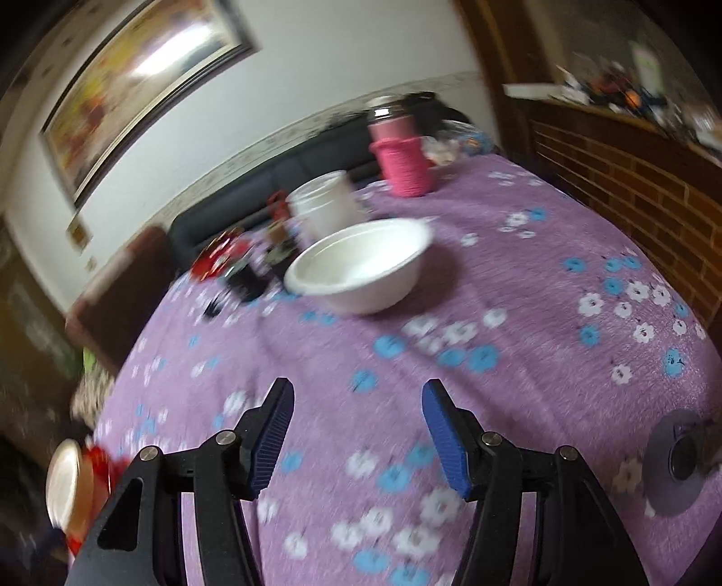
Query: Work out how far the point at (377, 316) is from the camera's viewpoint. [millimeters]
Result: 267 millimeters
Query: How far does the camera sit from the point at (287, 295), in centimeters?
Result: 36.8 centimeters
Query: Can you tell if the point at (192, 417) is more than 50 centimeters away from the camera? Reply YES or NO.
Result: NO
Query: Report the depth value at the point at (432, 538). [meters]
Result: 0.119 meters
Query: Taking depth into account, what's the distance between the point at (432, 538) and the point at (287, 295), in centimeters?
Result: 32.7 centimeters
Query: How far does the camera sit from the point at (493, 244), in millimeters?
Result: 277 millimeters
